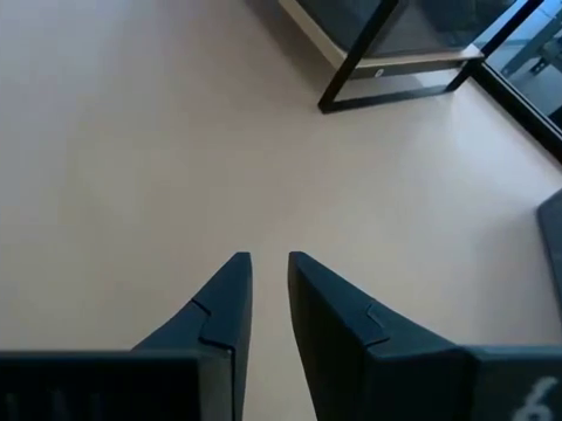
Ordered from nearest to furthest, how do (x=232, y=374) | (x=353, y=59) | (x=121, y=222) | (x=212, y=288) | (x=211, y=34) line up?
(x=232, y=374) < (x=212, y=288) < (x=121, y=222) < (x=353, y=59) < (x=211, y=34)

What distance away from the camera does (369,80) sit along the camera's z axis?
0.37 meters

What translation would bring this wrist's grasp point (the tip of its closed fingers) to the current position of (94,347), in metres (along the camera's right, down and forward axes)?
(-0.081, 0.040, 0.048)

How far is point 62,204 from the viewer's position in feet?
0.61

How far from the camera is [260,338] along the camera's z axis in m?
0.19

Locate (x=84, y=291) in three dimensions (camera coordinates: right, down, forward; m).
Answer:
(-0.090, 0.037, 0.168)

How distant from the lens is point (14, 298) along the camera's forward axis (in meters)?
0.15

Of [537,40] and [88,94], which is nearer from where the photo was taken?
[88,94]

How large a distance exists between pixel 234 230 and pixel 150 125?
89mm

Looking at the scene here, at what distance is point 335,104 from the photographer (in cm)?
32.4

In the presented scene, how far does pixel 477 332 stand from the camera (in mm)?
253

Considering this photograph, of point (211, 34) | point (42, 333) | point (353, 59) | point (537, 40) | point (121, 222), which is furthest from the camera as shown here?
point (537, 40)

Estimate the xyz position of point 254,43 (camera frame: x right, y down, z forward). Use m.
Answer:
(-0.024, -0.146, 0.336)

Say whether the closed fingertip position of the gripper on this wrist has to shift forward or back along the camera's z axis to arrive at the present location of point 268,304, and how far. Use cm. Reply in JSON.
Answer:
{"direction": "forward", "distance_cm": 9.4}

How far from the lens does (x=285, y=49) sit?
0.35 metres

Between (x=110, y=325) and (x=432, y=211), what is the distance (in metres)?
0.24

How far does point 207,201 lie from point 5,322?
11.6 centimetres

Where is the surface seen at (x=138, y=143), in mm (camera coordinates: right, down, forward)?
(-87, -41, 227)

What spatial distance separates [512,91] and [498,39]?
0.09m

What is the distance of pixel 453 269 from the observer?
27.6 centimetres

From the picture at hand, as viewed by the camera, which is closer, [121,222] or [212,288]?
[212,288]

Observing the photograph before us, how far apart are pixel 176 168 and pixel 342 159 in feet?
0.42

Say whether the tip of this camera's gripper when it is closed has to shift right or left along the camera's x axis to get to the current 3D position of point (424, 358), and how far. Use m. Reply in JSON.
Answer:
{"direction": "right", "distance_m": 0.017}

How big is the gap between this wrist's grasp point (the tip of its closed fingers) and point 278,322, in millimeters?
98

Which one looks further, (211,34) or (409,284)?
(211,34)

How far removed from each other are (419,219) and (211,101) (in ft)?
0.57

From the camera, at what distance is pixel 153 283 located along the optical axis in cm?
18.4
